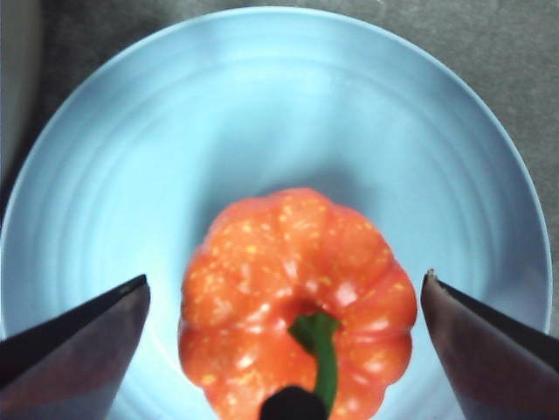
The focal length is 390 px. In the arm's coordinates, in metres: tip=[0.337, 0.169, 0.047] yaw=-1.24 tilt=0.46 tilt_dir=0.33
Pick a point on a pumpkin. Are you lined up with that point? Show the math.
Pumpkin: at (301, 336)
Spot straight below the gripper: (286, 285)
Error right in the image ≈ 0.004 m
Error up in the image ≈ -0.010 m
Image right, in the arm's axes = (cos(yaw), sin(yaw)) = (cos(-1.24), sin(-1.24)) = (0.325, -0.946)
Image up, in the arm's axes = (-sin(yaw), cos(yaw)) = (0.946, 0.325)
Move = error right × image right + error up × image up = 0.004 × (0.325, -0.946) + (-0.010) × (0.946, 0.325) = (-0.008, -0.007) m
Target = tip + move = (0.337, 0.169) + (-0.008, -0.007) = (0.329, 0.162) m
Distance to move = √((-0.008)² + (-0.007)²) = 0.011 m
Lined up (within 0.02 m)? 0.011 < 0.02, so yes
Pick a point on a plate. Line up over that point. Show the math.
Plate: at (114, 157)
Spot straight below the gripper: (286, 285)
Error right in the image ≈ -0.070 m
Error up in the image ≈ 0.047 m
Image right, in the arm's axes = (cos(yaw), sin(yaw)) = (cos(-1.24), sin(-1.24)) = (0.325, -0.946)
Image up, in the arm's axes = (-sin(yaw), cos(yaw)) = (0.946, 0.325)
Move = error right × image right + error up × image up = -0.070 × (0.325, -0.946) + 0.047 × (0.946, 0.325) = (0.022, 0.081) m
Target = tip + move = (0.337, 0.169) + (0.022, 0.081) = (0.359, 0.250) m
Distance to move = √(0.022² + 0.081²) = 0.084 m
Lined up before moving (within 0.02 m)? 0.084 ≥ 0.02, so no
